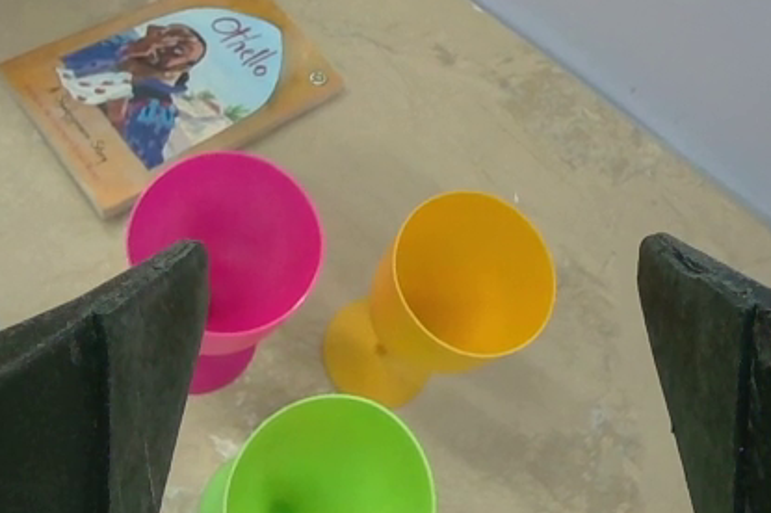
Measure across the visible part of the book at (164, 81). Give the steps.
Actual size ≈ 19.8 cm
Opposite edges: (50, 144), (286, 15)
Size in the image = √((286 − 50)² + (144 − 15)²) = 269 px
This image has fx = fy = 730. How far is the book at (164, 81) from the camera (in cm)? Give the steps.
Depth = focal length × actual size / size in the image = 730 × 19.8 / 269 = 53.7 cm
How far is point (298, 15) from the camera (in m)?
0.58
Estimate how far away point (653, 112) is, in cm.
66.4
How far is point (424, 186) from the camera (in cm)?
55.2
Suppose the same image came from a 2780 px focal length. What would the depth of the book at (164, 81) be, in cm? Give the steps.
Depth = focal length × actual size / size in the image = 2780 × 19.8 / 269 = 204.6 cm
